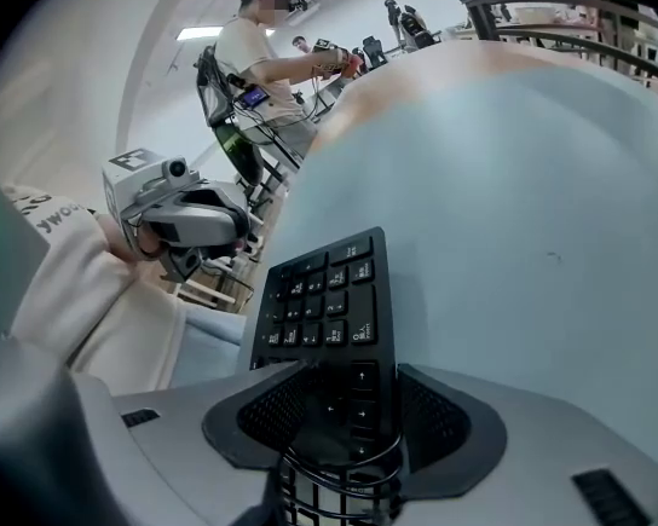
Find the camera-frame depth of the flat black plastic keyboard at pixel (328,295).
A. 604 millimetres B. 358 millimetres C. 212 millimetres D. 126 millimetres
D

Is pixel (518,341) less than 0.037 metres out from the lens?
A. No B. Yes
A

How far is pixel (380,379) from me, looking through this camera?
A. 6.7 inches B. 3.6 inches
B

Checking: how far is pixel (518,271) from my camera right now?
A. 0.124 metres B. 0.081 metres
B

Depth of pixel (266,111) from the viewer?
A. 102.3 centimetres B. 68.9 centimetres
B

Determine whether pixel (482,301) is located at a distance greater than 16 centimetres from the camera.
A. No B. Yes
A

